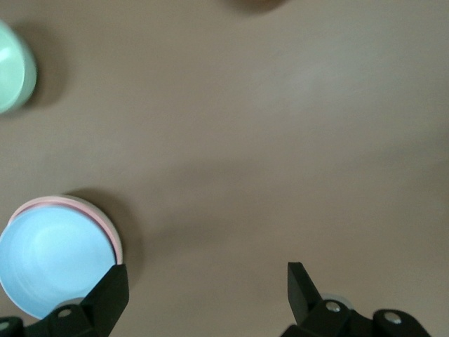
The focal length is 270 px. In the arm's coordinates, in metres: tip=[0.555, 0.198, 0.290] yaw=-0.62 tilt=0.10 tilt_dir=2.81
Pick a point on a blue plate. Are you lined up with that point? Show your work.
Blue plate: at (57, 253)
Going straight down, the gripper lands at: (234, 180)
Gap right in the image ≈ -0.294 m
Gap up in the image ≈ -0.115 m
Image right, in the arm's axes = (cos(yaw), sin(yaw)) = (cos(-0.62), sin(-0.62)) = (0.814, -0.581)
Image up, in the arm's axes = (-sin(yaw), cos(yaw)) = (0.581, 0.814)
Move = gap right × image right + gap up × image up = -0.294 × (0.814, -0.581) + (-0.115) × (0.581, 0.814) = (-0.306, 0.077) m
Target = tip + move = (0.555, 0.198) + (-0.306, 0.077) = (0.249, 0.275) m
Distance to move = √((-0.306)² + 0.077²) = 0.316 m
Lined up (within 0.02 m)? 0.316 ≥ 0.02, so no
